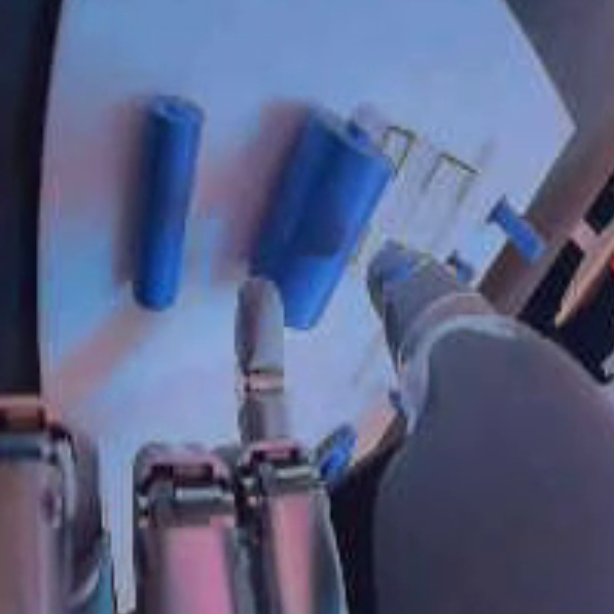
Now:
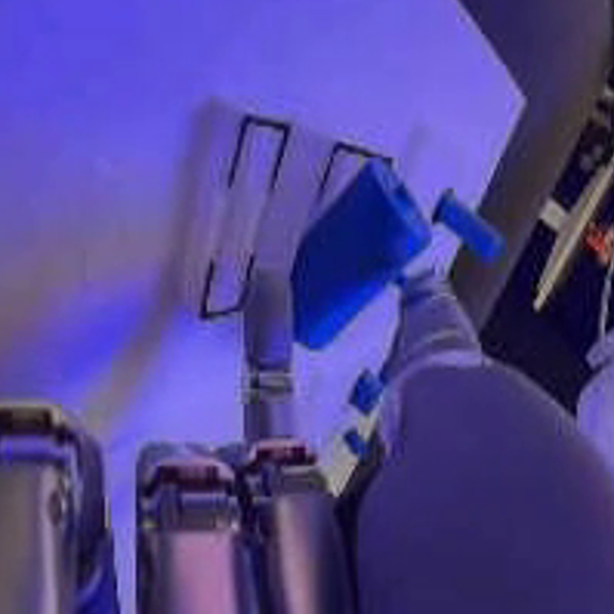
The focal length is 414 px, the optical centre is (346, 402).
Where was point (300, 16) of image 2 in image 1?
[429, 46]
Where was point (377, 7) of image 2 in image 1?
[478, 45]
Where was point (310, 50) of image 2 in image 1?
[430, 71]
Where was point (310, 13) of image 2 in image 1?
[435, 44]
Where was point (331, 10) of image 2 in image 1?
[449, 44]
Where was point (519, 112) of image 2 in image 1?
[568, 136]
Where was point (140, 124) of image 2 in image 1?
[320, 100]
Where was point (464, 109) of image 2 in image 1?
[525, 130]
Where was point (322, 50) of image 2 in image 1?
[438, 72]
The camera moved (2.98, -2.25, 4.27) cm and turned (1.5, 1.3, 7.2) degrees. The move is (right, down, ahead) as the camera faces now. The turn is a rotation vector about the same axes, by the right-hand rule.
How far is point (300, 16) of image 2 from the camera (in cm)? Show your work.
Same point in image 1: (429, 46)
Lens distortion: too large to triangulate
Depth by eye ≈ 10.4 cm
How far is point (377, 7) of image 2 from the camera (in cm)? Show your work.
Same point in image 1: (478, 45)
Lens distortion: too large to triangulate
Depth by eye ≈ 12.2 cm
